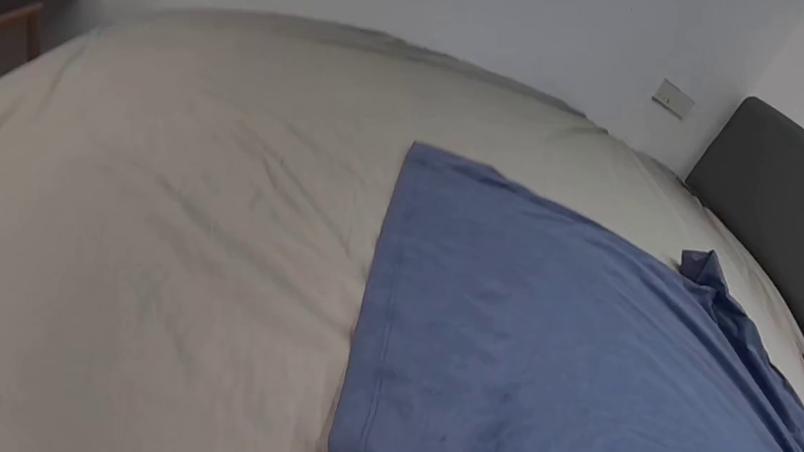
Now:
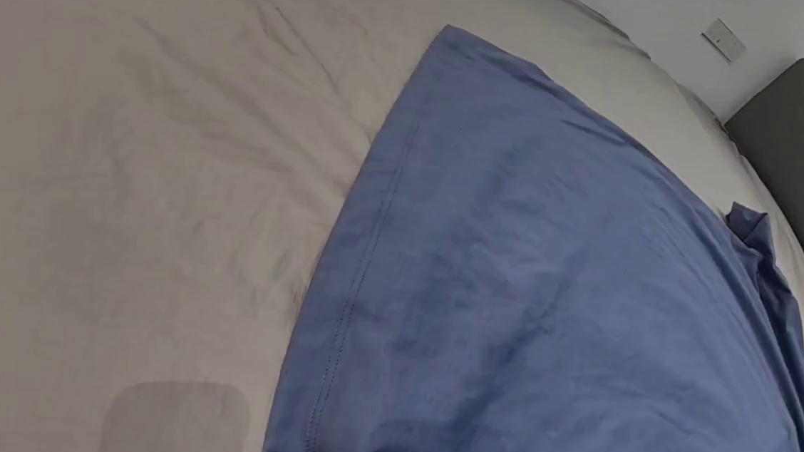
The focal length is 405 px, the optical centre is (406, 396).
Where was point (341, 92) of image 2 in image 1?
[338, 238]
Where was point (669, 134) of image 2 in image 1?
[625, 207]
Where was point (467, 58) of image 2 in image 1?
[434, 171]
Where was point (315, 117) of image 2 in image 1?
[321, 268]
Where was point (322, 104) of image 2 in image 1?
[325, 253]
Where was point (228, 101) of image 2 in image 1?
[241, 256]
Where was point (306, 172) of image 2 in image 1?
[323, 329]
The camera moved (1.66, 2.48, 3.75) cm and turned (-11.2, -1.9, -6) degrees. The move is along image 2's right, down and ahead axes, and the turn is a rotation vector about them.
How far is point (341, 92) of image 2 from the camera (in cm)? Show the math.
Match in image 1: (338, 238)
Lens distortion: too large to triangulate
Depth by eye ≈ 20.6 cm
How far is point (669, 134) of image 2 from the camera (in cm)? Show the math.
Match in image 1: (625, 207)
Lens distortion: too large to triangulate
Depth by eye ≈ 46.4 cm
